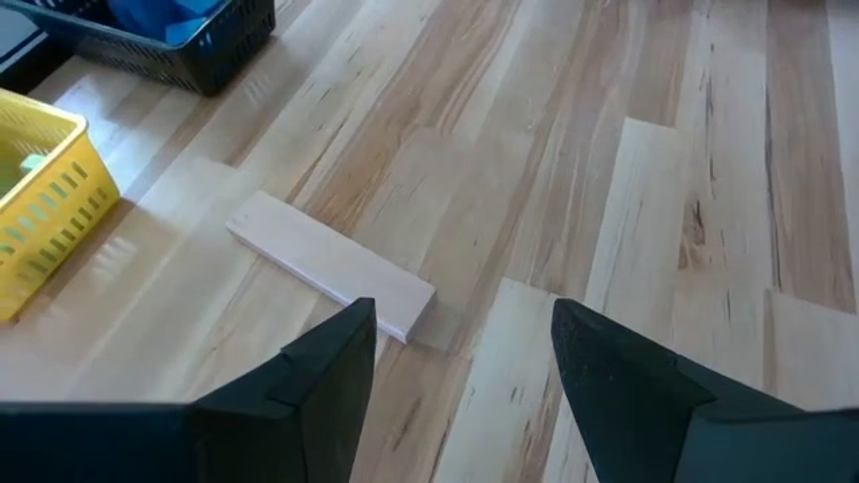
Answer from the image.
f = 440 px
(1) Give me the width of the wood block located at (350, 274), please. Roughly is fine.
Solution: 3 centimeters.
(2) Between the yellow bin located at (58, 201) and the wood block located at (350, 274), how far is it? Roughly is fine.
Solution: 16 centimeters.
